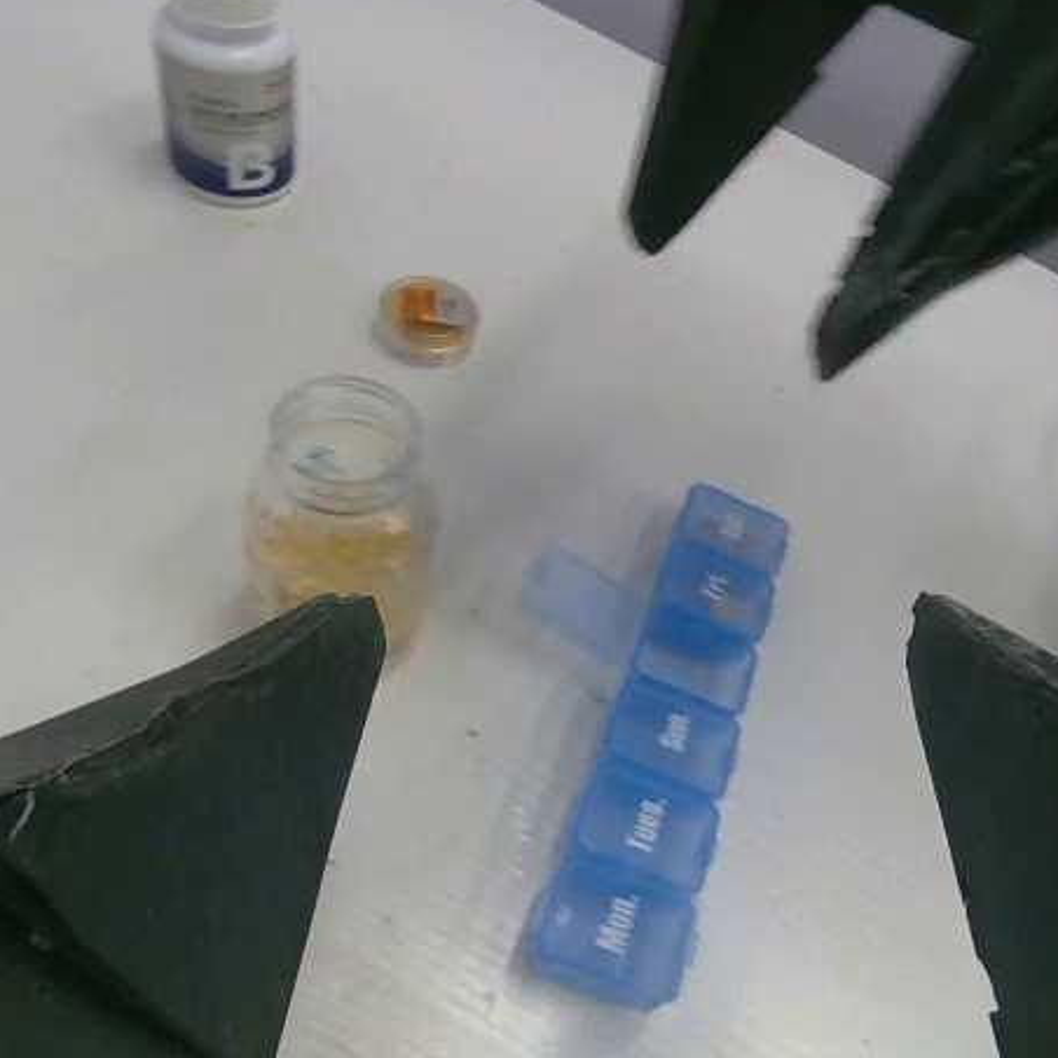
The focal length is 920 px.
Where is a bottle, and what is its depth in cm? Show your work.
Pixel: (225, 62)
Endpoints: (160, 74), (293, 74)
Apparent span = 293 − 160 = 133 px
True span ≈ 4.8 cm
Distance from the camera = focal length × true span ÷ apparent span = 920 × 4.8 ÷ 133 = 33.2 cm
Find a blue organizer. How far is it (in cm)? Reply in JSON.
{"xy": [616, 916], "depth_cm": 23.5}
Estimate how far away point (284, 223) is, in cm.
38.9
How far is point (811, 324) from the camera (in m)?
0.45
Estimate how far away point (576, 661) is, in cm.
30.4
